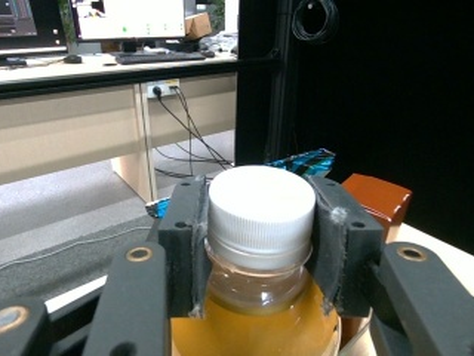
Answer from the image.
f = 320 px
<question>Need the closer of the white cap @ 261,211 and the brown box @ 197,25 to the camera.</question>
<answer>That's the white cap.</answer>
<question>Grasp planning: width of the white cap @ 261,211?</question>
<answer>I'd estimate 2.5 cm.</answer>
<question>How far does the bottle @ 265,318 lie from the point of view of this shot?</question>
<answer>Maybe 8.3 cm.</answer>
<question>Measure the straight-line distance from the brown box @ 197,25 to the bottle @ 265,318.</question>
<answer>About 206.1 cm.</answer>
